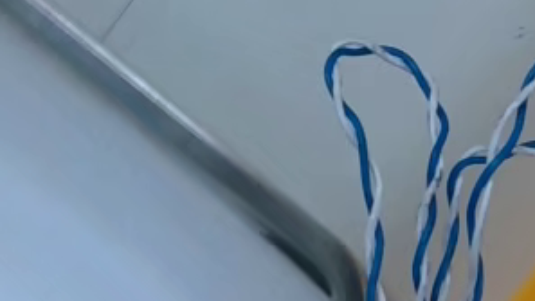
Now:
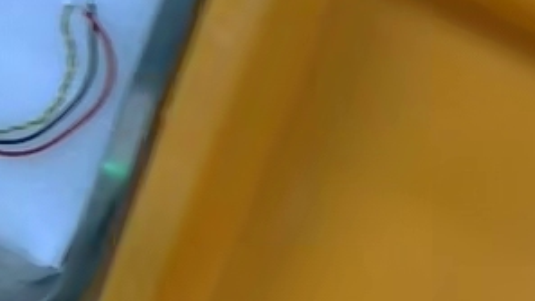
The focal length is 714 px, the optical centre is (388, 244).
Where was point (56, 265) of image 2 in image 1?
out of view
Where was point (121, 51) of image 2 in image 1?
out of view
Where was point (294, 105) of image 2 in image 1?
out of view
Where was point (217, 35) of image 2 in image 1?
out of view
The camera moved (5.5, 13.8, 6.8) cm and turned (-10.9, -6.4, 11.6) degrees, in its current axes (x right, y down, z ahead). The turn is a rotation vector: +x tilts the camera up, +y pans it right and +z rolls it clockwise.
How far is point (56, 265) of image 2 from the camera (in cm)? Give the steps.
Match in image 1: out of view, so can't triangulate
Depth ≈ 29.9 cm
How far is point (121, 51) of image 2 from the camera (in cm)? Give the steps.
Match in image 1: out of view, so can't triangulate
Depth ≈ 27.1 cm
